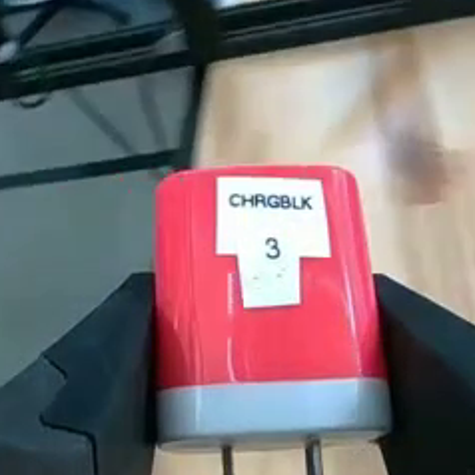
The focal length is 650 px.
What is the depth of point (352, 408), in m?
0.085
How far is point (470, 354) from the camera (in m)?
0.076
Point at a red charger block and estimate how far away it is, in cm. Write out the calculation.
Pixel: (270, 344)
Edges: (264, 166), (275, 443)
Apparent size = √((275 - 264)² + (443 - 166)²) = 277 px
Physical size ≈ 4.0 cm
Depth = focal length × physical size / apparent size = 650 × 4.0 / 277 = 9.4 cm
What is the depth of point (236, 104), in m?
0.608
